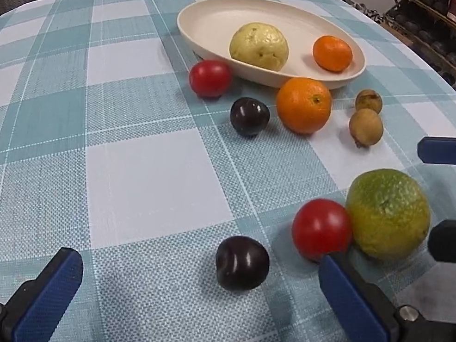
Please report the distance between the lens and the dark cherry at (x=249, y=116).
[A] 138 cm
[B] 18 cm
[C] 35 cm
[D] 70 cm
B

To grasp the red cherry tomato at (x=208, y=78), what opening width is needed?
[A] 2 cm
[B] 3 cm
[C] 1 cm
B

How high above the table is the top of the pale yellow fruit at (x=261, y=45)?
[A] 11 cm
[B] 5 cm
B

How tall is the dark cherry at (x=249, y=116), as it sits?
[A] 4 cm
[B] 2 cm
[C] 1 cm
B

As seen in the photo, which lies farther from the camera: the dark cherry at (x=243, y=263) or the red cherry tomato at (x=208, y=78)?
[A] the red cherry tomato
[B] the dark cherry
A

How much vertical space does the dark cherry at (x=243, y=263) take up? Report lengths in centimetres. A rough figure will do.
2 cm.

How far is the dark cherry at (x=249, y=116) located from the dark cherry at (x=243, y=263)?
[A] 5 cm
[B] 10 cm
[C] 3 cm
B

